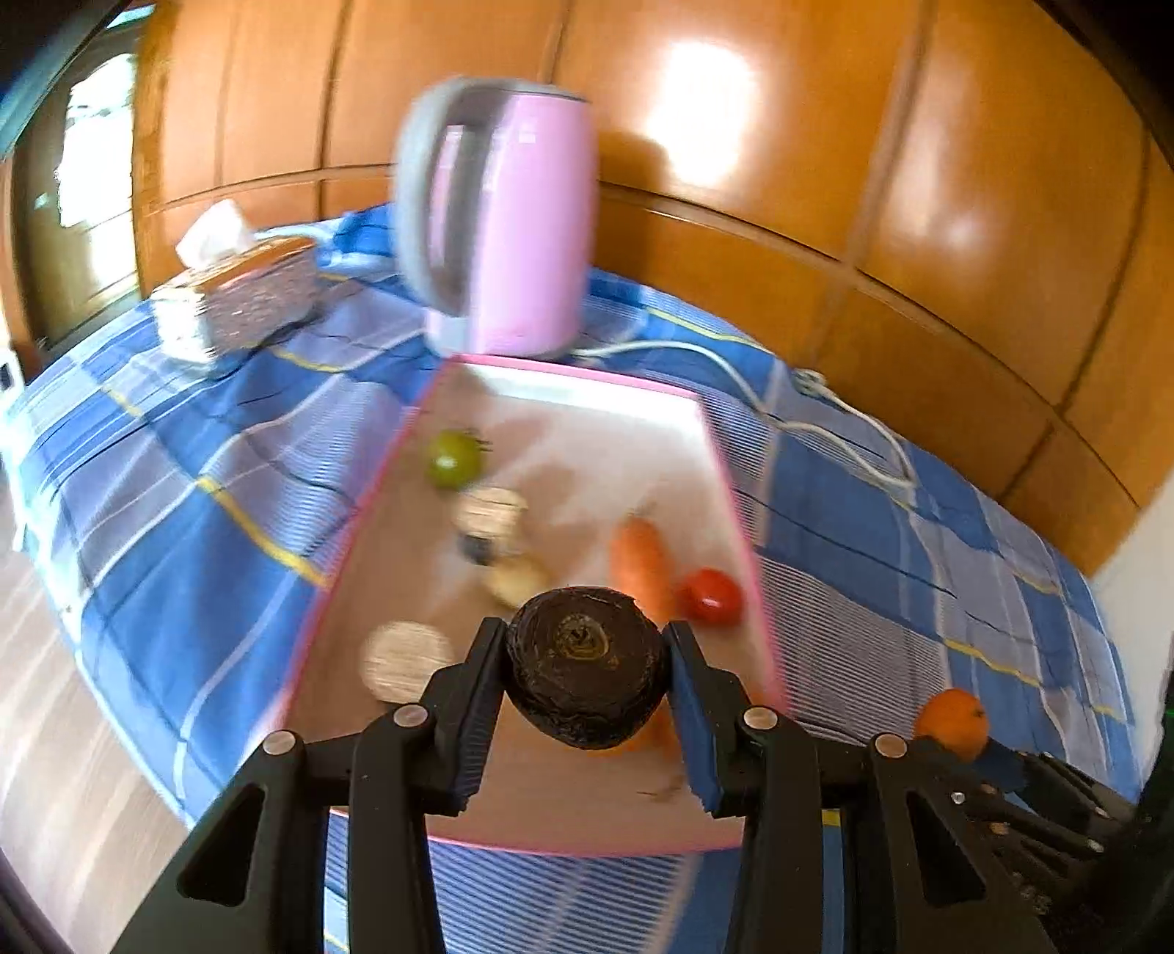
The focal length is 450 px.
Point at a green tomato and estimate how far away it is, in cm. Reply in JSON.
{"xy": [454, 452], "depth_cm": 23.1}
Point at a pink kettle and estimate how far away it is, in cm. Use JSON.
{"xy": [499, 160], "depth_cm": 23.5}
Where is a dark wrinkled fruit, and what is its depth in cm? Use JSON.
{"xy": [585, 657], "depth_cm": 10.1}
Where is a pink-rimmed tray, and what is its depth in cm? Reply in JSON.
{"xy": [593, 445], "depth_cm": 29.8}
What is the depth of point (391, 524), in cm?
21.4
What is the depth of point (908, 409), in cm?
44.5
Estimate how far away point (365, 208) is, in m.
0.51
